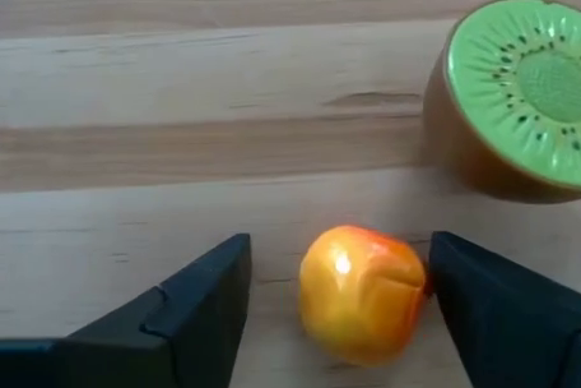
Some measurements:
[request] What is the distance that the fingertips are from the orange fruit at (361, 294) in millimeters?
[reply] 26 millimetres
